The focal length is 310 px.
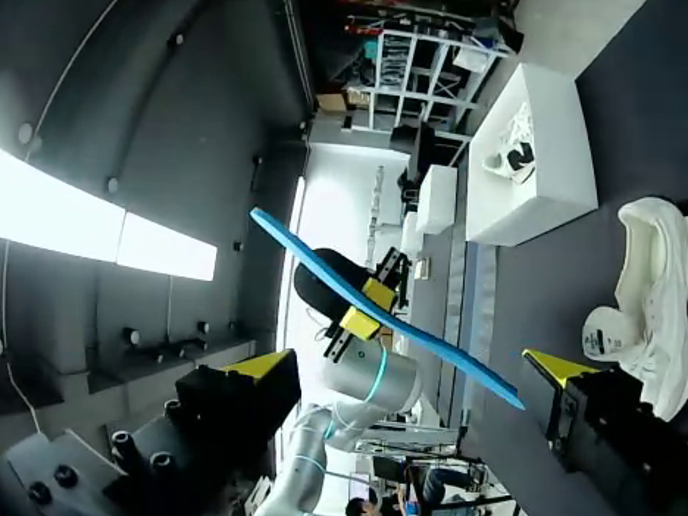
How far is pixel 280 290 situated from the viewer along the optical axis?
15.964 feet

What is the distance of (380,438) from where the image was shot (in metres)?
1.930

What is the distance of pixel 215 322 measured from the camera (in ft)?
14.005

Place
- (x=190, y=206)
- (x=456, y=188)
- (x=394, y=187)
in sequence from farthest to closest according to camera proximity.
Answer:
(x=394, y=187) > (x=190, y=206) > (x=456, y=188)

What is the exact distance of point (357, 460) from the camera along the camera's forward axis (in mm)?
4378

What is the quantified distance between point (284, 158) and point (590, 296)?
518.3cm

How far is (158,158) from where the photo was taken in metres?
2.607

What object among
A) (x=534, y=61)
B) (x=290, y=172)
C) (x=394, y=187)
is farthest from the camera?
(x=290, y=172)

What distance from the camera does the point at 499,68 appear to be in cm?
269.9

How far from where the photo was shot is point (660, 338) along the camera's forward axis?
0.178 m

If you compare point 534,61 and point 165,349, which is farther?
point 165,349

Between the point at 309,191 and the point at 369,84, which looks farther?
the point at 309,191

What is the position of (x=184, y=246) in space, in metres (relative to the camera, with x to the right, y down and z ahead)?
(-1.155, -0.068, 2.008)

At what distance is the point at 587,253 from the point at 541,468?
0.466m

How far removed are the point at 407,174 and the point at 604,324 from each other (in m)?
4.244

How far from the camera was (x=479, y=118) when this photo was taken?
3.383 metres

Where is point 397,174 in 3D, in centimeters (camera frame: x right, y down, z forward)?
(82.6, -132.9, 471.5)

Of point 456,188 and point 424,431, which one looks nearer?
point 456,188

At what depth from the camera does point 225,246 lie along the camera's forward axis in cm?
442.6

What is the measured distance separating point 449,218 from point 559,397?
1518 millimetres

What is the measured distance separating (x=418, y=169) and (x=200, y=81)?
9.204 feet

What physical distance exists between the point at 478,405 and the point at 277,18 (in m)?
4.228

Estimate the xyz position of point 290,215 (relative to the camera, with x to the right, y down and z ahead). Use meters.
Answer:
(-0.884, -0.676, 4.947)
